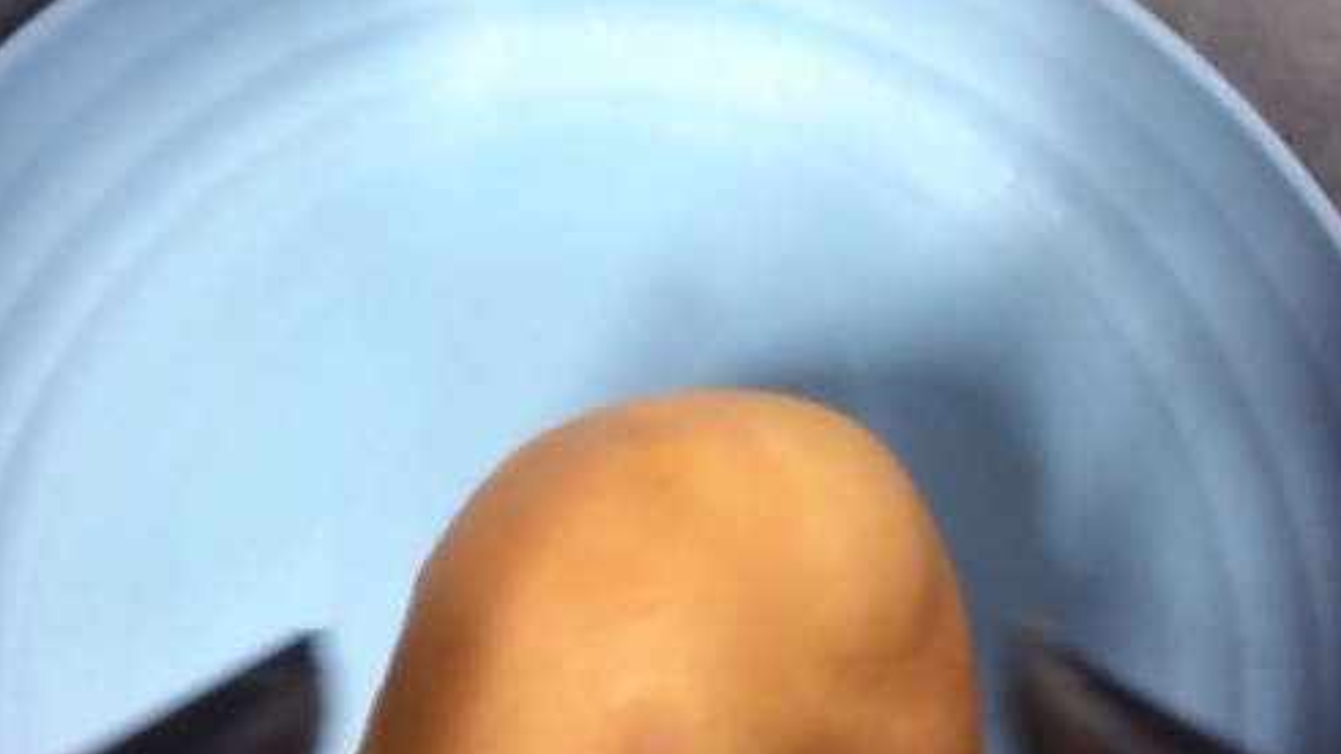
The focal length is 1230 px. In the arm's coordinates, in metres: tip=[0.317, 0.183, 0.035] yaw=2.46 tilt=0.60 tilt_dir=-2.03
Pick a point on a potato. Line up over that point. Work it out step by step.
Potato: at (665, 730)
Going straight down, the gripper lands at: (670, 663)
Gap right in the picture: about 0.005 m
Gap up in the picture: about -0.006 m
Picture right, in the arm's axes = (cos(yaw), sin(yaw)) = (cos(2.46), sin(2.46)) = (-0.777, 0.630)
Picture up, in the arm's axes = (-sin(yaw), cos(yaw)) = (-0.630, -0.777)
Move = gap right * picture right + gap up * picture up = 0.005 * (-0.777, 0.630) + (-0.006) * (-0.630, -0.777) = (0.000, 0.008) m
Target = tip + move = (0.317, 0.183) + (0.000, 0.008) = (0.317, 0.191) m
Distance to move = sqrt(0.000^2 + 0.008^2) = 0.008 m
Lined up to begin with (within 0.02 m)? 0.008 < 0.02, so yes
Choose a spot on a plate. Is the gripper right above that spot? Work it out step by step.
Plate: at (326, 184)
Going straight down, the gripper lands at: (670, 663)
Gap right in the picture: about -0.050 m
Gap up in the picture: about 0.064 m
Picture right, in the arm's axes = (cos(yaw), sin(yaw)) = (cos(2.46), sin(2.46)) = (-0.777, 0.630)
Picture up, in the arm's axes = (-sin(yaw), cos(yaw)) = (-0.630, -0.777)
Move = gap right * picture right + gap up * picture up = -0.050 * (-0.777, 0.630) + 0.064 * (-0.630, -0.777) = (-0.001, -0.081) m
Target = tip + move = (0.317, 0.183) + (-0.001, -0.081) = (0.316, 0.102) m
Distance to move = sqrt((-0.001)^2 + (-0.081)^2) = 0.081 m
Lined up (within 0.02 m)? 0.081 >= 0.02, so no
